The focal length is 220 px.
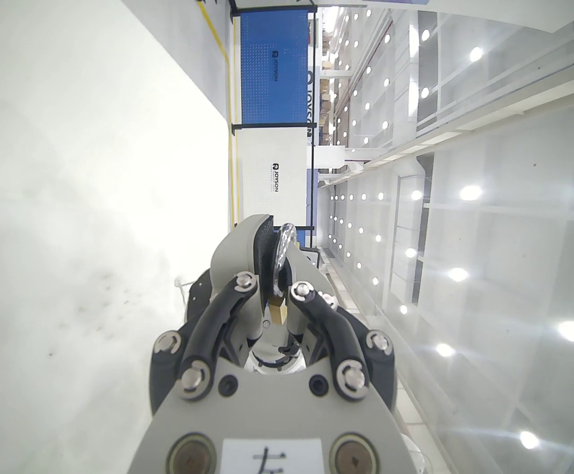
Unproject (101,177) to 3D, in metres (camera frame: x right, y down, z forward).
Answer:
(-0.182, -0.061, 0.211)

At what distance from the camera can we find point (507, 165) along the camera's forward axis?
9.848 ft

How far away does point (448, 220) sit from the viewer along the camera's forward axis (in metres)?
3.983

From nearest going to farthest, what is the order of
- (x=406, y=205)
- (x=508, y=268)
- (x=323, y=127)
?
(x=508, y=268)
(x=406, y=205)
(x=323, y=127)

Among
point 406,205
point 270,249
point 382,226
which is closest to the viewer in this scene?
point 270,249

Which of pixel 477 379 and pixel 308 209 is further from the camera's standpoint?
pixel 477 379

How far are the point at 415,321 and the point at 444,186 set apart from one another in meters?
2.911

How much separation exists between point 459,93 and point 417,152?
1.344 metres

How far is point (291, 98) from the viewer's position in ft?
8.154

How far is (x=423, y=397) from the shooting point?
412.9 centimetres

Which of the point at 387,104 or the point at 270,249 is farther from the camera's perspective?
the point at 387,104

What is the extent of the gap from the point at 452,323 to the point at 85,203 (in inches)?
204.47

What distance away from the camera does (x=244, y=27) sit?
2.311 meters

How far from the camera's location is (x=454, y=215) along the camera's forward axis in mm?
3842

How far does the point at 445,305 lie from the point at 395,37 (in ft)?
19.107

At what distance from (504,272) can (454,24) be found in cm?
423.1

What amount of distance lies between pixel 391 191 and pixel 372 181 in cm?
93.7

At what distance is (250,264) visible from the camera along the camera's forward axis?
106 mm

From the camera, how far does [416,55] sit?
13.452ft

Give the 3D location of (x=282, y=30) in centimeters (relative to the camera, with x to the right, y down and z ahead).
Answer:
(3.6, -235.2, 231.3)

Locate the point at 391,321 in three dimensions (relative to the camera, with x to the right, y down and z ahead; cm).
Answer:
(286.2, 213.9, 535.1)

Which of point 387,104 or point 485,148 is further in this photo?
point 387,104

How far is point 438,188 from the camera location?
420.1 cm
